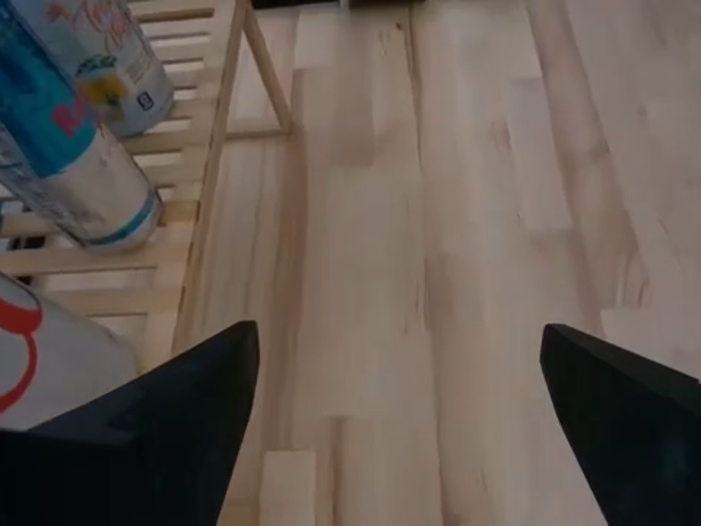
On which side of the red-lettered can at (8,360) do the gripper's jaws appear in the photo, left or right? -> Right
would sliding the white can at (89,34) to the right take it further from the gripper? -> No
The white can at (89,34) is staying where it is; to get the red-lettered can at (8,360) there, must it go farther from the camera or closer to it? -> Farther
Picture-wise, does getting the white can at (89,34) to the red-lettered can at (8,360) require moving it down or up? -> Down
